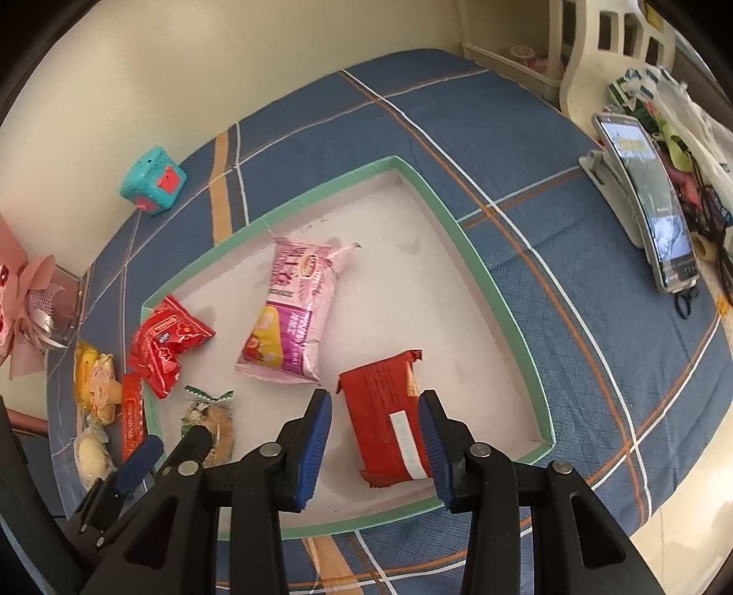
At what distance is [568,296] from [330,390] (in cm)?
17.8

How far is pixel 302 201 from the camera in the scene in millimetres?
209

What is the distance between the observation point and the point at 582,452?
13.0cm

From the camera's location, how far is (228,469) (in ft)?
0.23

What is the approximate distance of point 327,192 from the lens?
20.9 centimetres

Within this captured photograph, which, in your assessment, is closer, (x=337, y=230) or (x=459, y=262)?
(x=459, y=262)

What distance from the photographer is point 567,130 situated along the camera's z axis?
0.20 m

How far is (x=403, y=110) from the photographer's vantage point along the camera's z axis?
25.5 centimetres

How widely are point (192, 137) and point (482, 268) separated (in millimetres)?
505

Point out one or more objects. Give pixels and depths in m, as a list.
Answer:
- soft red bar [385,412]: 0.145 m

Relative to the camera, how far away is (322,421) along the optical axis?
0.318 feet

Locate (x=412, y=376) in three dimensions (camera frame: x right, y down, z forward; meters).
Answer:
(0.022, 0.029, 0.150)

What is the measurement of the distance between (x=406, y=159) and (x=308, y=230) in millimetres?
113

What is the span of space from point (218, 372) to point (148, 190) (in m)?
0.30

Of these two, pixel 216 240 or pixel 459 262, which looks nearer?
pixel 459 262

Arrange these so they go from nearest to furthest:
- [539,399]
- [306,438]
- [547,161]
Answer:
[306,438] < [539,399] < [547,161]

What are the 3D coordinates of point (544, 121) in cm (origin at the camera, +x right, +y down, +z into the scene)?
(19.9, -23.1, 21.3)

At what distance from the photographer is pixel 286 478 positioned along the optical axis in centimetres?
6.8
